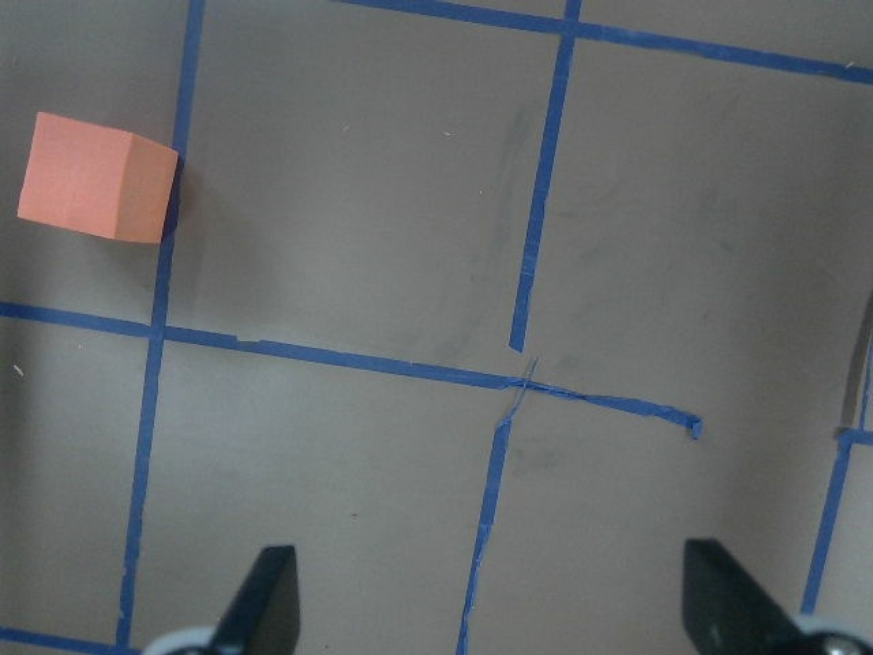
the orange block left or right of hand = left
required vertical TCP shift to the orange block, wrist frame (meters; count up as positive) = 0.121
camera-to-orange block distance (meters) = 0.362
